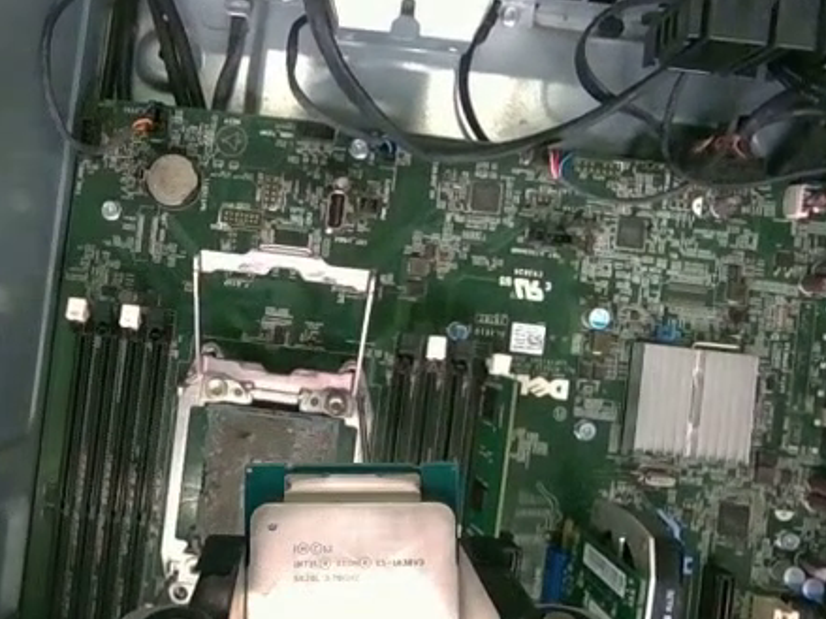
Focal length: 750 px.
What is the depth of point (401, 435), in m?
0.287
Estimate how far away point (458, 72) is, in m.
0.306
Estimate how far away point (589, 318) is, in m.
0.289
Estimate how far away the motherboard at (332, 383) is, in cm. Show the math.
Actual span ≈ 30.1 cm
Endpoints: (50, 368), (822, 409)
Apparent span = sqrt((822 - 50)^2 + (409 - 368)^2) = 773 px
Depth = focal length * actual span / apparent span = 750 * 30.1 / 773 = 29.2 cm
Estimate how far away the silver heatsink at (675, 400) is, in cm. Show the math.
Actual span ≈ 4.6 cm
Endpoints: (629, 396), (753, 409)
Apparent span = sqrt((753 - 629)^2 + (409 - 396)^2) = 125 px
Depth = focal length * actual span / apparent span = 750 * 4.6 / 125 = 27.6 cm
